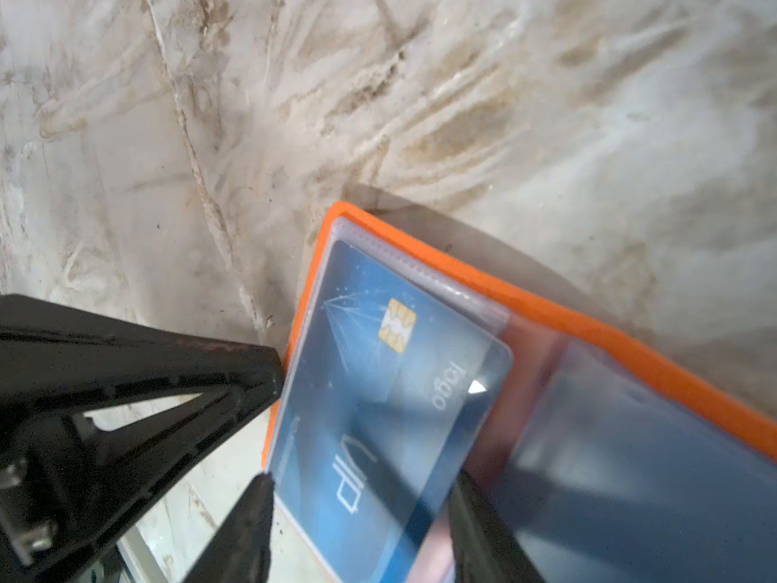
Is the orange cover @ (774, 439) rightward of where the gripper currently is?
Yes

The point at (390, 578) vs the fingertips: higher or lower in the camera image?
Lower

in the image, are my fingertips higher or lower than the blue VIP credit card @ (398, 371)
Lower

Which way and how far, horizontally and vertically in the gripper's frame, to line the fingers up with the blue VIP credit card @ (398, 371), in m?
0.010 m right; 0.024 m up

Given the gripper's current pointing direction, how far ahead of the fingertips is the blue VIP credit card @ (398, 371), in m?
Around 0.013 m

